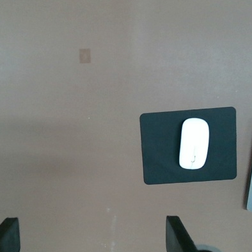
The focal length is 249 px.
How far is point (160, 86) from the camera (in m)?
0.532
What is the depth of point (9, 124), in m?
0.561
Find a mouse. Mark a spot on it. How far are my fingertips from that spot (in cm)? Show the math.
Where the fingertips would meet: at (93, 221), depth ≈ 16.4 cm
Mouse: at (194, 143), depth ≈ 52.8 cm
Ahead = object depth - fingertip depth = 52.8 - 16.4 = 36.4 cm
Right of the fingertips ≈ 19.1 cm
Down from the fingertips ≈ -2.8 cm
Total distance = √(ahead² + right² + down²) = √(36.4² + 19.1² + (-2.8)²) = 41.2 cm
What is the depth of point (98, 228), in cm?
59.1
